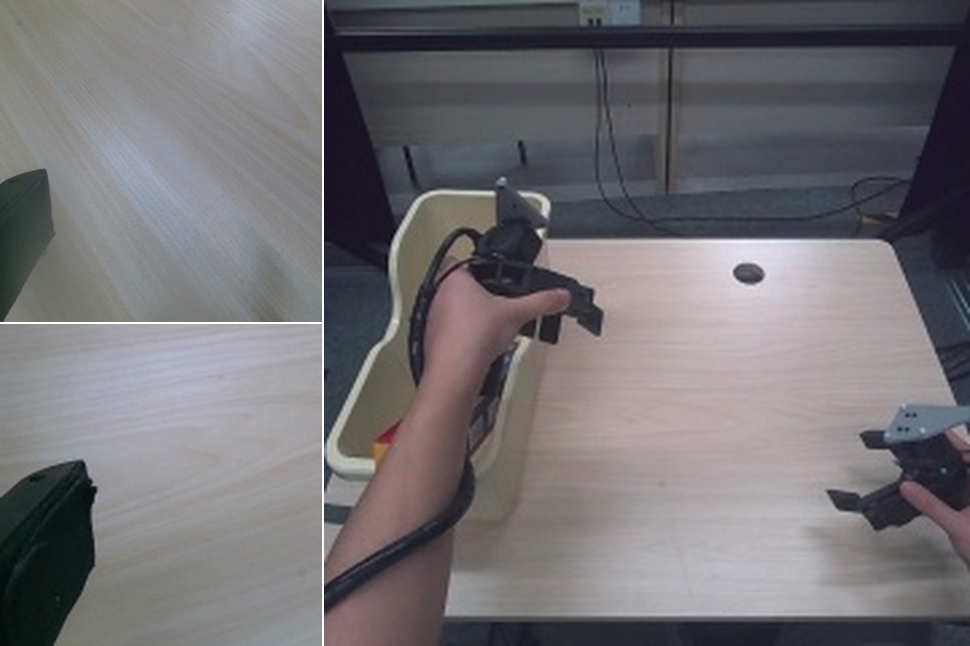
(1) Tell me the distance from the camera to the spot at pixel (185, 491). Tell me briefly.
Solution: Depth: 30.4cm.
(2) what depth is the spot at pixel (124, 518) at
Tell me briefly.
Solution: Estimated at 29.6cm.
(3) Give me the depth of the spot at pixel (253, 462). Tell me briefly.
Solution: 31.3cm, roughly.
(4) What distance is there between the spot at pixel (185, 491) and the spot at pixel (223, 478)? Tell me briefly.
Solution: 2.6cm or so.
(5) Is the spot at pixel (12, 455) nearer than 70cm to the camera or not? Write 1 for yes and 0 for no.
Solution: 1
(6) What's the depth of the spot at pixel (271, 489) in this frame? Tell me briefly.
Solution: 31.5cm or so.
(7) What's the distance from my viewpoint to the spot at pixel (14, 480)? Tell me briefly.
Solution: 28.3cm or so.
